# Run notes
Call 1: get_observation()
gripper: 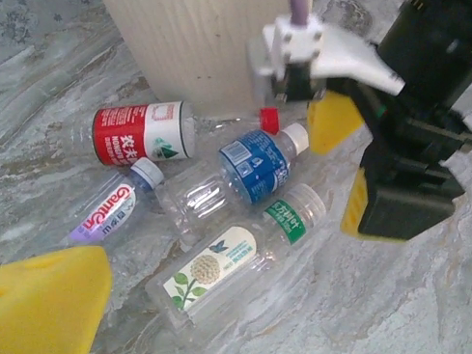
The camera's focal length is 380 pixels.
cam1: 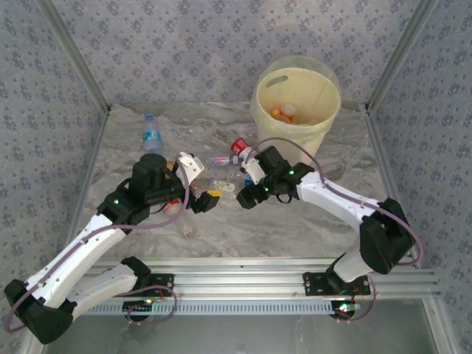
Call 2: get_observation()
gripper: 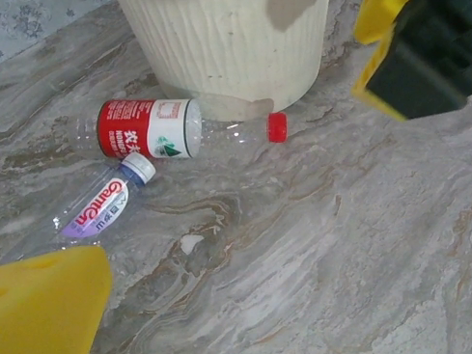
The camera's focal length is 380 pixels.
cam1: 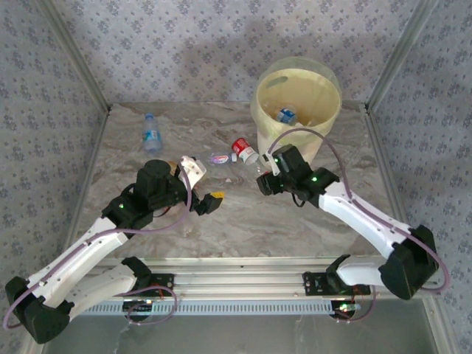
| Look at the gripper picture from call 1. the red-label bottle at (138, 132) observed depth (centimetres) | 38.5 |
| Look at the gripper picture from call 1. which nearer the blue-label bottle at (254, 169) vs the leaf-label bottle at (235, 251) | leaf-label bottle |
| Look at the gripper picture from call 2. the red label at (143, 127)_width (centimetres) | 6.0 |
